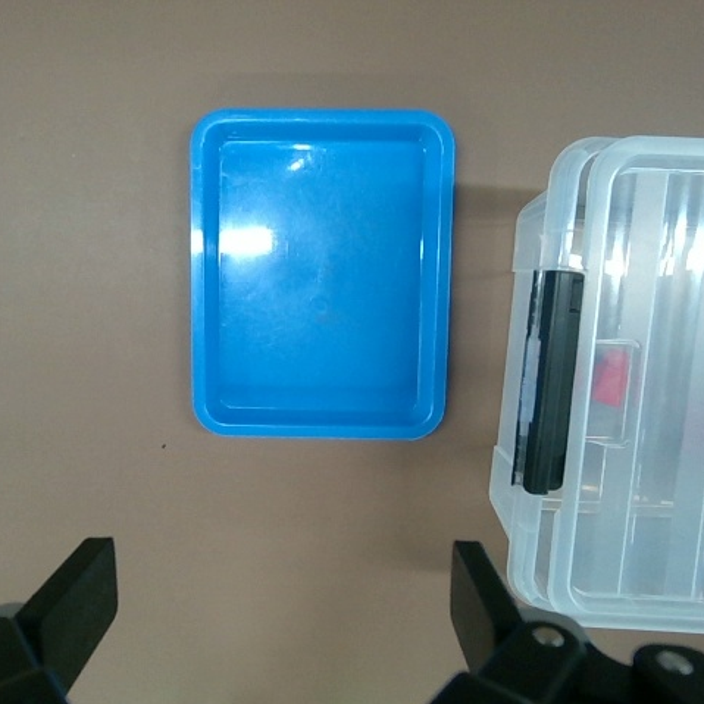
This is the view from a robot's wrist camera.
- object width the blue tray (m): 0.266
- farther object (the lid located at (x=659, y=529) | the blue tray): blue tray
